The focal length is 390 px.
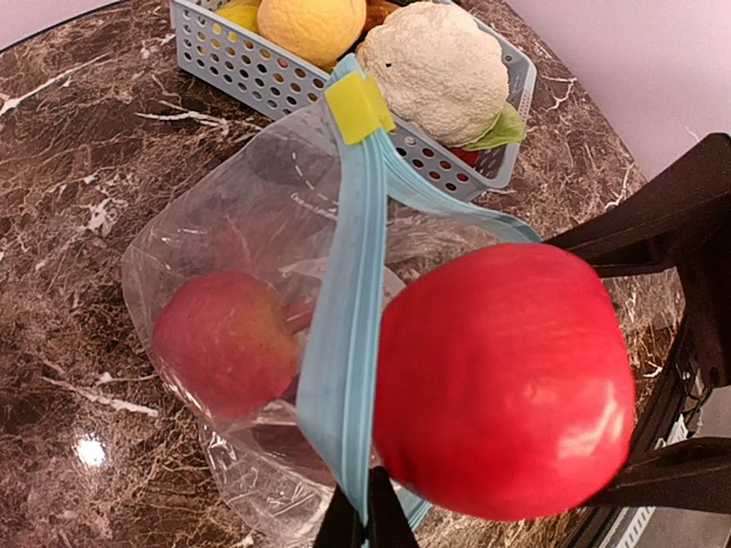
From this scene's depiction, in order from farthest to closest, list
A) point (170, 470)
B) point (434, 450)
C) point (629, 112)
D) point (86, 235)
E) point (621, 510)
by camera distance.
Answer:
point (629, 112) > point (621, 510) > point (86, 235) > point (170, 470) > point (434, 450)

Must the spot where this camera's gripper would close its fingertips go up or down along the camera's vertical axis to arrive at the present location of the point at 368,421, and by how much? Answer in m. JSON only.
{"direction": "up", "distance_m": 0.029}

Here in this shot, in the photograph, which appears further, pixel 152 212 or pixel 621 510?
pixel 621 510

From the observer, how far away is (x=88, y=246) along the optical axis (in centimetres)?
22.8

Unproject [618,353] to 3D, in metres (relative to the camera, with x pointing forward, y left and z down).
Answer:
(0.068, -0.054, 0.016)

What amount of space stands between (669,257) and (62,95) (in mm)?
420

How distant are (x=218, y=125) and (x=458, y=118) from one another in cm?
18.7

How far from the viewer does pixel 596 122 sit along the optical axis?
515 mm

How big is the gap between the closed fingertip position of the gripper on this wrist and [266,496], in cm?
16.3

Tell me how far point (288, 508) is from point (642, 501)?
210 mm

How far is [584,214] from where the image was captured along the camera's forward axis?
16.46 inches

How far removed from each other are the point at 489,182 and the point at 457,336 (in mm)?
202

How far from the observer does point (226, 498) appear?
0.21 m

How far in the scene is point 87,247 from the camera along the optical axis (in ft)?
0.75

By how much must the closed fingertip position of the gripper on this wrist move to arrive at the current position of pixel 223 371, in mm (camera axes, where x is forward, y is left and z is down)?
(65, 59, -13)

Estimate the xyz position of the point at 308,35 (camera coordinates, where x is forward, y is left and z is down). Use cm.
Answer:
(21.6, 3.0, -15.2)

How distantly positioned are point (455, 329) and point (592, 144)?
559mm

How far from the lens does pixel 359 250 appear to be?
75 millimetres

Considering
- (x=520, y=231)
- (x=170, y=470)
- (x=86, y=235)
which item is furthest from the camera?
(x=86, y=235)

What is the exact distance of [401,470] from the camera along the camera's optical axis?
0.08 meters

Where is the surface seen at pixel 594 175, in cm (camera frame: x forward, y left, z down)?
(45.7, -32.7, -13.7)

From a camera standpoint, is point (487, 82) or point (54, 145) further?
point (54, 145)

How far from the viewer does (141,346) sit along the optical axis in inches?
8.82

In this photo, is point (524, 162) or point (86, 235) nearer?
point (86, 235)

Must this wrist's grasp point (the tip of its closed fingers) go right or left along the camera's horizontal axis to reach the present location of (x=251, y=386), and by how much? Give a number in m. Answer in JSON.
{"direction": "left", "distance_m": 0.047}

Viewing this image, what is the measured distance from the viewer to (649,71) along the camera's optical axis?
47.1cm

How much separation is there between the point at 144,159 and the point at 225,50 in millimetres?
101
